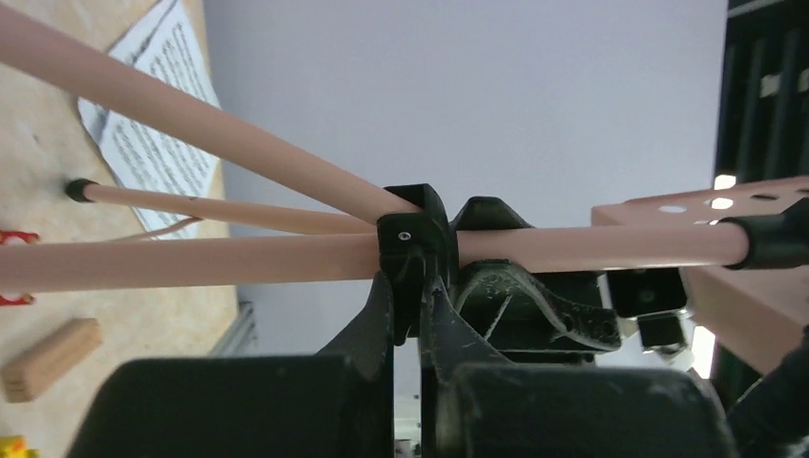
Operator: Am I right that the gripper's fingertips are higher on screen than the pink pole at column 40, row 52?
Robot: No.
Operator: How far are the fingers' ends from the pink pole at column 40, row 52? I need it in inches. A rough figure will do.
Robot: Measured at the fingertips, my distance to the pink pole at column 40, row 52 is 5 in.
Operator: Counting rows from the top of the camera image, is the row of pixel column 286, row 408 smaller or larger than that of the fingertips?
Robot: The row number is larger for pixel column 286, row 408.
